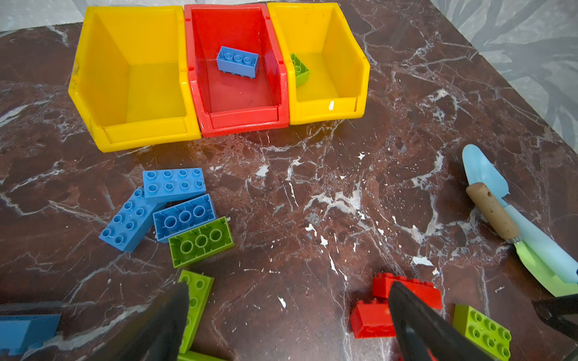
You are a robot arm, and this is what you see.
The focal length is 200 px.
How far left or right, up or down, and forward or back must the fingertips move to reach the yellow bin at 129,92 (cm)? Positive means right and down and forward.
(-24.3, -6.0, +28.1)
Is the gap between the fingertips and the green brick at 207,239 smaller than 40 cm? Answer yes or no.
Yes.
Is 20 cm more than the distance from the fingertips to the wooden handle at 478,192? Answer yes or no.
No.
